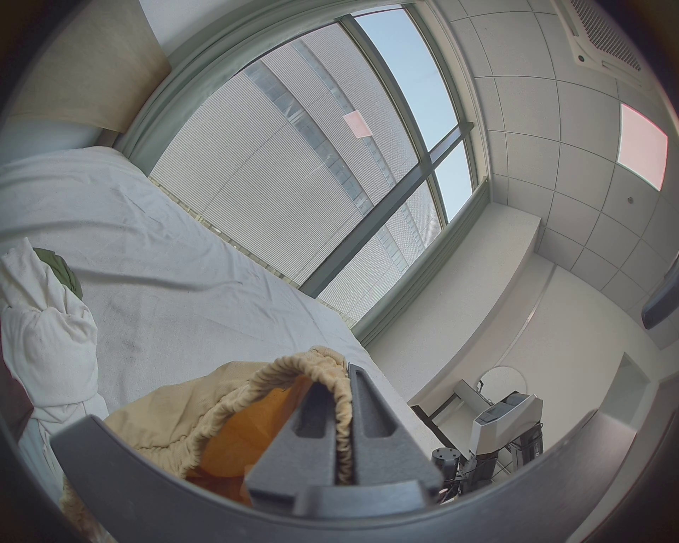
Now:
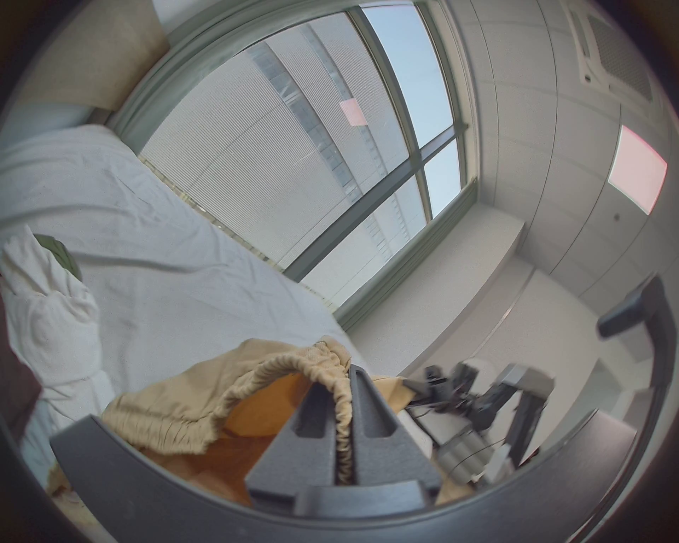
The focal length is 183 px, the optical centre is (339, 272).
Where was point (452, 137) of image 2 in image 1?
[459, 138]
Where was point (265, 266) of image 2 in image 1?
[280, 282]
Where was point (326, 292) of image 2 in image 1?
[343, 307]
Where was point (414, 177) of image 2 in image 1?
[425, 183]
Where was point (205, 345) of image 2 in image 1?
[216, 366]
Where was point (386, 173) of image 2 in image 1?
[394, 182]
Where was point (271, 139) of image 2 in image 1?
[278, 157]
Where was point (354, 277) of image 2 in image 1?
[372, 290]
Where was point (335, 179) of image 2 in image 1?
[345, 193]
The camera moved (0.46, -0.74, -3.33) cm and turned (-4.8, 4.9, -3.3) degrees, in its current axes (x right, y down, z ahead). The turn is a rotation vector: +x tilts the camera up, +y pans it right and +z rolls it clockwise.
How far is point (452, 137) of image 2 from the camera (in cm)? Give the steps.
Match in image 1: (459, 138)
Lens distortion: too large to triangulate
Estimated depth ≈ 148.9 cm
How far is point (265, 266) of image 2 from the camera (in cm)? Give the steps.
Match in image 1: (280, 282)
Lens distortion: small
Without the rotation = (280, 282) rotated by (4.8, -4.9, 3.3) degrees = (262, 263)
Disparity in x = 262 - 265 = -3 px, too small to triangulate
Estimated depth ≈ 114.6 cm
